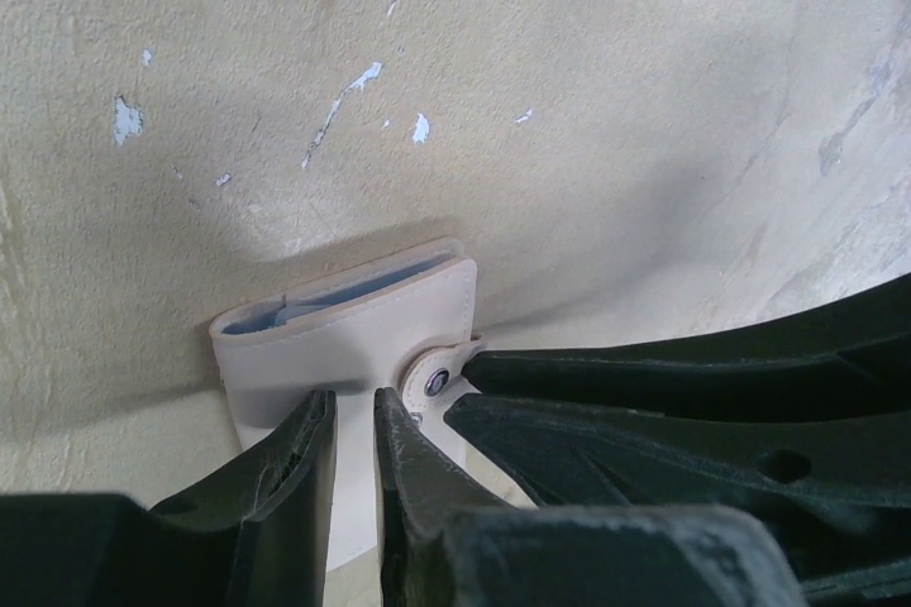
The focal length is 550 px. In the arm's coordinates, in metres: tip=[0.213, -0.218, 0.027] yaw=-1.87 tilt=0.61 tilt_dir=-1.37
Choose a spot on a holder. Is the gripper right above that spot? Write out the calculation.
Holder: pixel (370, 323)
Where the gripper would land: (345, 390)
Error right in the picture ~ 0.008 m
Error up in the picture ~ 0.019 m
Picture right, in the arm's axes = (cos(yaw), sin(yaw)) = (cos(-1.87), sin(-1.87)) = (-0.295, -0.956)
Picture up, in the arm's axes = (-sin(yaw), cos(yaw)) = (0.956, -0.295)
Move = error right * picture right + error up * picture up = 0.008 * (-0.295, -0.956) + 0.019 * (0.956, -0.295) = (0.016, -0.013) m
Target = tip + move = (0.213, -0.218) + (0.016, -0.013) = (0.229, -0.231) m
Length of the move = sqrt(0.016**2 + (-0.013)**2) = 0.021 m
Lined up (within 0.02 m)? 0.021 >= 0.02, so no
